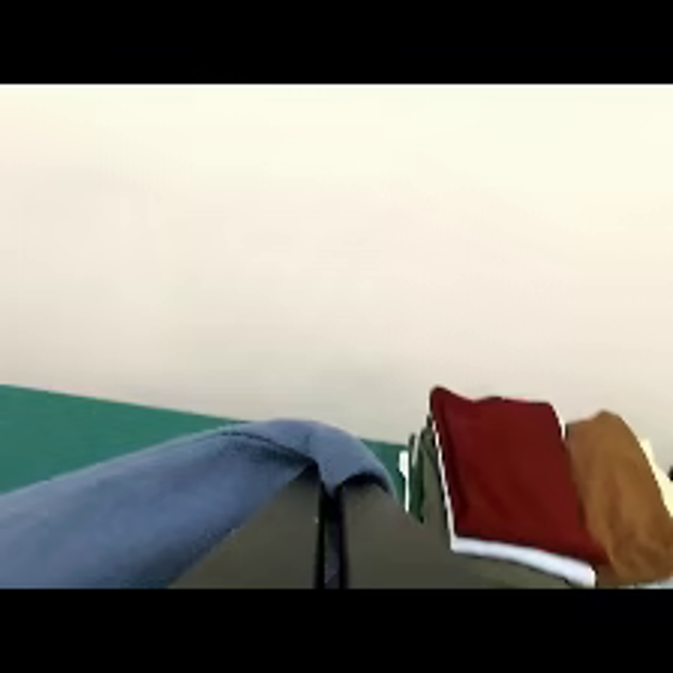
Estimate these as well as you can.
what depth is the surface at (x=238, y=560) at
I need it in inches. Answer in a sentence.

Measured from the camera, the surface at (x=238, y=560) is 4.4 inches away.

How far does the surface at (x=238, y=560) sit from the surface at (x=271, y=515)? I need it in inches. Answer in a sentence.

Taking depth into account, the surface at (x=271, y=515) and the surface at (x=238, y=560) are 1.0 inches apart.

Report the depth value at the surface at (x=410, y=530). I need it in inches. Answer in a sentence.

The surface at (x=410, y=530) lies at roughly 5.0 inches from the camera.

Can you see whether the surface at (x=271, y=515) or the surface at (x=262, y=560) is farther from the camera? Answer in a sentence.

In terms of distance to the camera, between the surface at (x=271, y=515) and the surface at (x=262, y=560) the larger belongs to the surface at (x=271, y=515).

